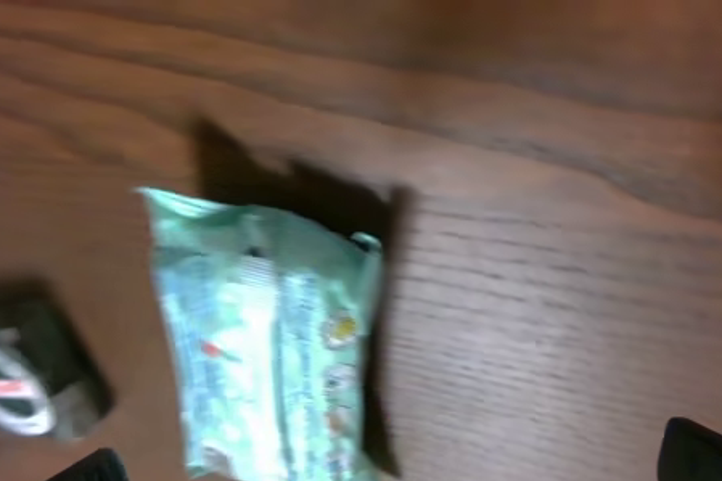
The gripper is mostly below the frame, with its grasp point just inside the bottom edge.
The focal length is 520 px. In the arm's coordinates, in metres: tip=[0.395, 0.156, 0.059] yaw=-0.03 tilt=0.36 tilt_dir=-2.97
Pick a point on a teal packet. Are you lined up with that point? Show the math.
Teal packet: pixel (269, 283)
Where the gripper would land: (459, 300)
Gap right in the image ≈ -0.045 m
Gap up in the image ≈ 0.012 m
Image right, in the arm's axes = (cos(yaw), sin(yaw)) = (cos(-0.03), sin(-0.03)) = (1.000, -0.030)
Image up, in the arm's axes = (-sin(yaw), cos(yaw)) = (0.030, 1.000)
Move = gap right × image right + gap up × image up = -0.045 × (1.000, -0.030) + 0.012 × (0.030, 1.000) = (-0.045, 0.013) m
Goal = tip + move = (0.395, 0.156) + (-0.045, 0.013) = (0.350, 0.169) m
Length of the move = √((-0.045)² + 0.013²) = 0.047 m
Lined up (within 0.02 m)? 0.047 ≥ 0.02, so no
